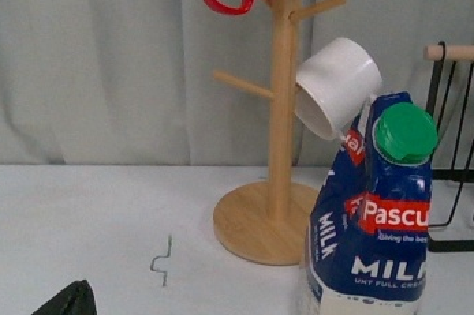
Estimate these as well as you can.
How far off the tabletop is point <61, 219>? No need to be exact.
Its height is 0 inches.

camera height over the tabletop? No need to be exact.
The camera is at 13 inches.

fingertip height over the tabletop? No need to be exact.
I'd estimate 10 inches.

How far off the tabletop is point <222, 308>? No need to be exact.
It's 0 inches up.

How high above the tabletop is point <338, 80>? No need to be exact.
Its height is 6 inches.

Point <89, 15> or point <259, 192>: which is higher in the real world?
It's point <89, 15>.

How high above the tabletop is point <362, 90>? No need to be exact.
It's 6 inches up.

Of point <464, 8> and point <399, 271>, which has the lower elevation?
It's point <399, 271>.

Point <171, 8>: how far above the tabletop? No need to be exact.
Its height is 8 inches.

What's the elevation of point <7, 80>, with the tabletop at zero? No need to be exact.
It's 5 inches up.

